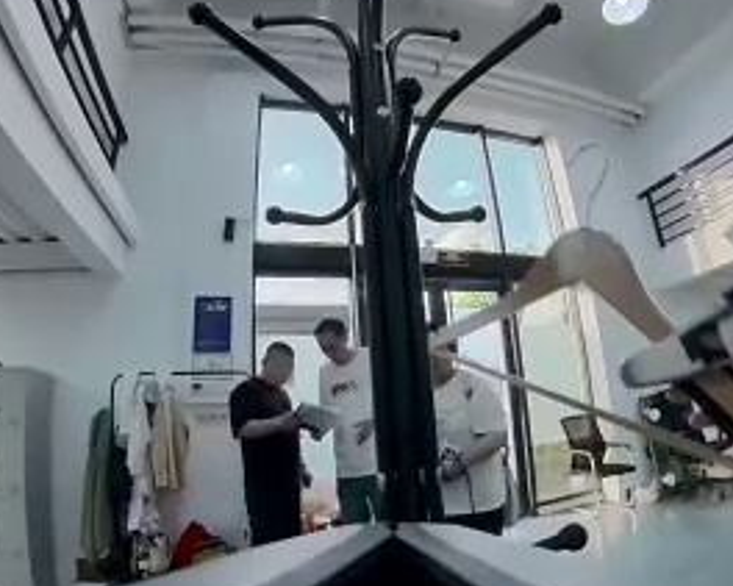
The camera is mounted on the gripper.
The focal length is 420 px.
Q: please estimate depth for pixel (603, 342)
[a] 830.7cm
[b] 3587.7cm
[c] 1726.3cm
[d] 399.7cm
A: d
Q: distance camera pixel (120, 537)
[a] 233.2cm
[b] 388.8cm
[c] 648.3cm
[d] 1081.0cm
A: a
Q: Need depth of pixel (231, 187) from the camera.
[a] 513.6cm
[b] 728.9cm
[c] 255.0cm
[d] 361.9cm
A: d
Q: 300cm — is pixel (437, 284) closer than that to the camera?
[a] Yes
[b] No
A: b
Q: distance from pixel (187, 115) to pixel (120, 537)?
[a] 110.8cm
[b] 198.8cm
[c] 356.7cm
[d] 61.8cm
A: c
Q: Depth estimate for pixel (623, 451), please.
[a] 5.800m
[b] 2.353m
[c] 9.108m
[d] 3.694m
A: d
